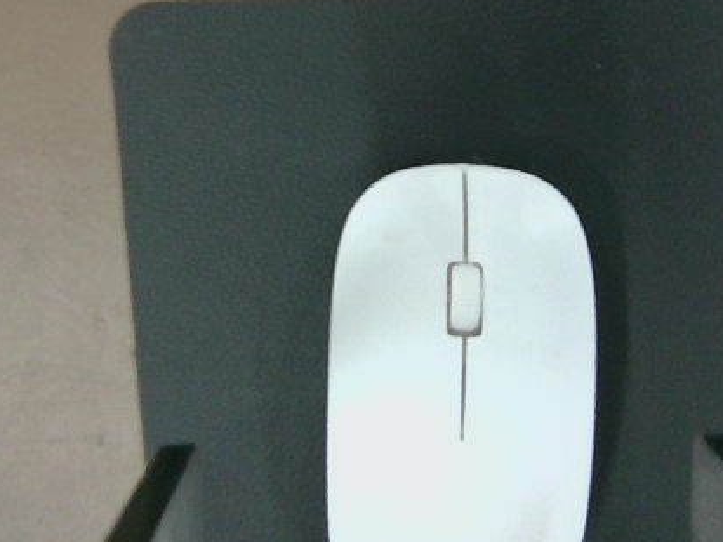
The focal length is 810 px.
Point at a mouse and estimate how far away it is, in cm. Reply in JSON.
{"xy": [461, 423], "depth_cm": 17.7}
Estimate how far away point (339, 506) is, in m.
0.181
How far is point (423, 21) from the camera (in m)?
0.182
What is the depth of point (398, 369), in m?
0.177
